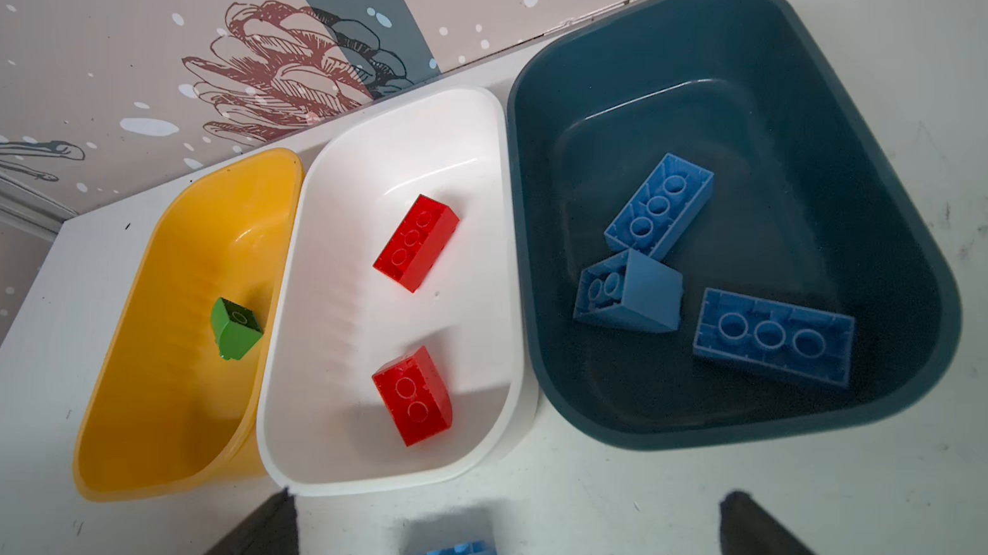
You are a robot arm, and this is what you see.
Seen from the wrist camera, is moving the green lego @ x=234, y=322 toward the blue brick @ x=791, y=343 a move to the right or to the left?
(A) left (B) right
B
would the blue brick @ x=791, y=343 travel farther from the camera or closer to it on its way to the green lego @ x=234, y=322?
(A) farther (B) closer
A
